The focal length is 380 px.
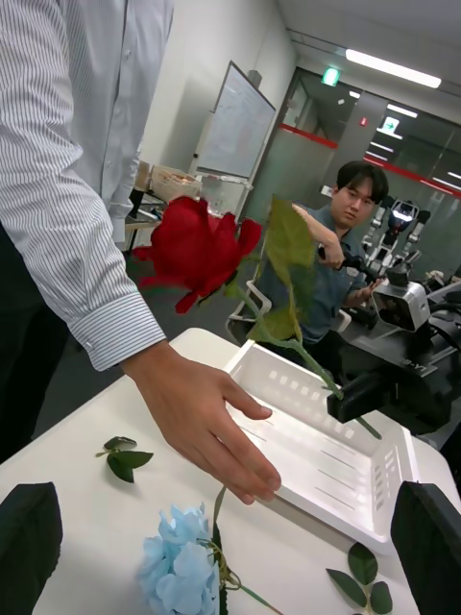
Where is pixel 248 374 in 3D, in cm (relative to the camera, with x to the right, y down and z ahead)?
(4.4, 14.8, 84.1)

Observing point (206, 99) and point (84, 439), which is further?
point (206, 99)

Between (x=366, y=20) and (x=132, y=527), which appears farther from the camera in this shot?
(x=366, y=20)

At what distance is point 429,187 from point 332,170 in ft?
4.467

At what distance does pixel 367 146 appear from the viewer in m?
5.352

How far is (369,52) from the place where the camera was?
4.278 m

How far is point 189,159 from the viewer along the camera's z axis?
3.765 meters

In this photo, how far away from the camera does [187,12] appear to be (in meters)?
2.754

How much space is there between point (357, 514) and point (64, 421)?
511mm

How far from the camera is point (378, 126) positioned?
5.257m

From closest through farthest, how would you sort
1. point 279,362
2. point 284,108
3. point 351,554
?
1. point 351,554
2. point 279,362
3. point 284,108

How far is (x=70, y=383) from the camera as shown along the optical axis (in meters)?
1.834

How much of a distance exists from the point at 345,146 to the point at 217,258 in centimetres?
591.6

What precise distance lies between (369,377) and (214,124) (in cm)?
335.8

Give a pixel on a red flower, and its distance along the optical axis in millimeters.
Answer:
(197, 249), 264 millimeters

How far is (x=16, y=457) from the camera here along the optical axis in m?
0.510

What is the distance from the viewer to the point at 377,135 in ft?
17.369

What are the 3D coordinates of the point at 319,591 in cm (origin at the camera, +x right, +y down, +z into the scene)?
(12.1, 37.8, 49.6)
